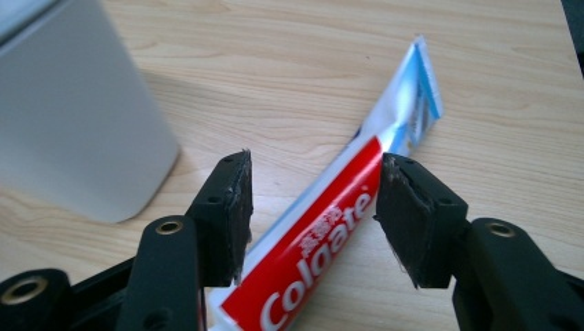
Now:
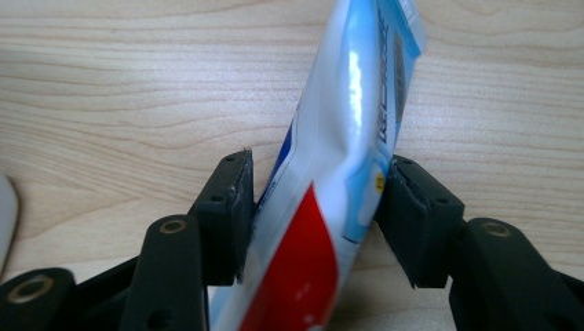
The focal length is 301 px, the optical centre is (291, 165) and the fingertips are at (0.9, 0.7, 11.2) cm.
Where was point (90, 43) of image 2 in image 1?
[235, 84]
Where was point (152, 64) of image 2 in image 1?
[270, 97]
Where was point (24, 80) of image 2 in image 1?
[194, 96]
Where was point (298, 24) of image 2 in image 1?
[371, 90]
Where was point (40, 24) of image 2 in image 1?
[209, 72]
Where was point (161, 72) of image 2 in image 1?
[276, 101]
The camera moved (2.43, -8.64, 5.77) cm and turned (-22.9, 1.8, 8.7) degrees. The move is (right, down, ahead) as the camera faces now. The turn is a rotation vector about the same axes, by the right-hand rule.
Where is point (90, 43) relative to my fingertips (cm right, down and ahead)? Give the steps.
Same point in image 1: (235, 84)
Lens distortion: small
Corrected for the turn = (235, 84) rotated by (22.9, -1.8, -8.7) degrees = (187, -57)
Parallax in y = -57 - 43 = -100 px
Pixels from centre = -57 - 165 = -222 px
Depth = (focal length * move down - pixels from centre * move ahead) / parallax = (301 * (-8.64) - (-222) * 5.77) / (-100) = (-2600.64 - (-1280.94)) / (-100) = -1319.7 / (-100) = 13.2 cm
Right of the camera = (x - centre x) * depth / focal length = (90 - 291) * 13.2 / 301 = -8.8 cm
Down from the camera = (y - centre y) * depth / focal length = (43 - 165) * 13.2 / 301 = -5.4 cm
Offset = (right, down, depth) - fingertips = (-8.8, -5.4, 13.2) - (0.9, 0.7, 11.2) = (-9.7, -6.1, 2.0) cm
Between the fingers? no
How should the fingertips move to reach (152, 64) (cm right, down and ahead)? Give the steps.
Same point in image 1: (270, 97)
Lens distortion: small
Corrected for the turn = (270, 97) rotated by (22.9, -1.8, -8.7) degrees = (233, -45)
Parallax in y = -45 - 64 = -109 px
Pixels from centre = -45 - 165 = -210 px
Depth = (focal length * move down - pixels from centre * move ahead) / parallax = (301 * (-8.64) - (-210) * 5.77) / (-109) = (-2600.64 - (-1211.7)) / (-109) = -1388.94 / (-109) = 12.7 cm
Right of the camera = (x - centre x) * depth / focal length = (152 - 291) * 12.7 / 301 = -5.9 cm
Down from the camera = (y - centre y) * depth / focal length = (64 - 165) * 12.7 / 301 = -4.3 cm
Offset = (right, down, depth) - fingertips = (-5.9, -4.3, 12.7) - (0.9, 0.7, 11.2) = (-6.8, -5.0, 1.5) cm
Between the fingers? no
